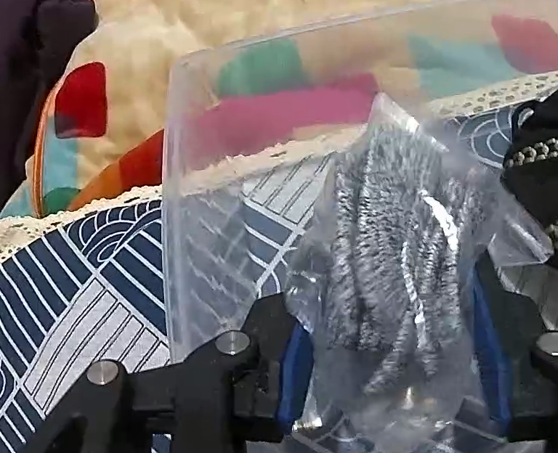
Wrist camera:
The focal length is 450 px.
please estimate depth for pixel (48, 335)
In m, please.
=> That's 0.196 metres.
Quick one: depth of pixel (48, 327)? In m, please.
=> Looks like 0.198 metres.
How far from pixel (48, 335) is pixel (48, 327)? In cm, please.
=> roughly 0.4 centimetres
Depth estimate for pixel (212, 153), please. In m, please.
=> It's about 0.180 metres away.
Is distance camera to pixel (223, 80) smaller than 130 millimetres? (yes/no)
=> No.
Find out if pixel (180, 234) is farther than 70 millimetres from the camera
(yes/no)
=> Yes.
